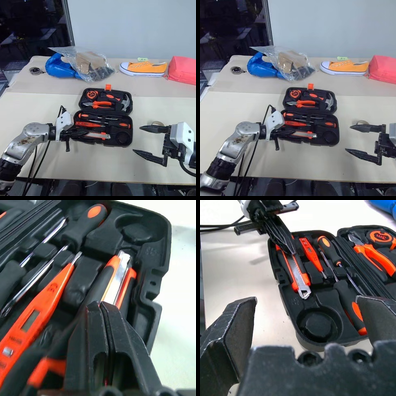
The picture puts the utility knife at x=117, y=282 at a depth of 13.6 centimetres.
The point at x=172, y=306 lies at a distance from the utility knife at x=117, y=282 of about 5.8 centimetres.
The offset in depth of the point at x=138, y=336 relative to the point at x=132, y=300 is -5.9 centimetres.
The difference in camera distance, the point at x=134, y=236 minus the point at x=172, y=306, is 3.1 centimetres.
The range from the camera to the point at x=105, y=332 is 6.6 centimetres.
